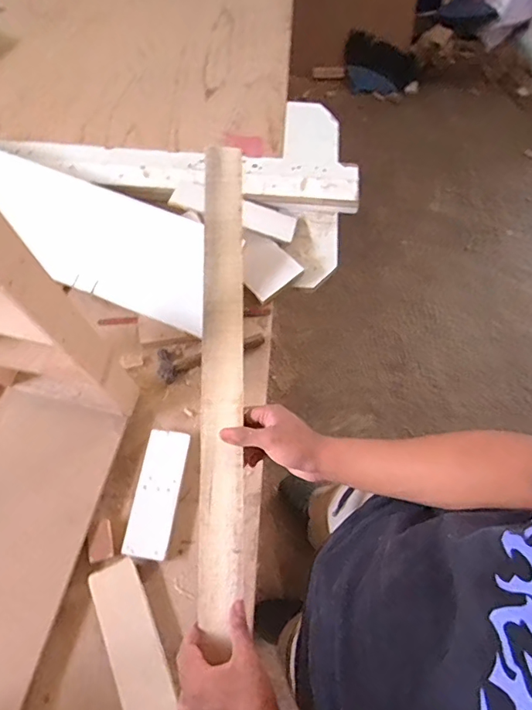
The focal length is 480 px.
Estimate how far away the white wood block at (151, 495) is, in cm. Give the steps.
Edges: (171, 430), (142, 560)
Physical size ≈ 20.0 cm
Apparent size = sqrt((171 - 142)^2 + (560 - 430)^2) = 133 px
Depth = focal length * physical size / apparent size = 480 * 20.0 / 133 = 72.2 cm
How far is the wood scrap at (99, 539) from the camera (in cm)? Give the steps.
Edges: (101, 520), (105, 561)
Physical size ≈ 6.1 cm
Apparent size = sqrt((105 - 101)^2 + (561 - 520)^2) = 41 px
Depth = focal length * physical size / apparent size = 480 * 6.1 / 41 = 71.4 cm
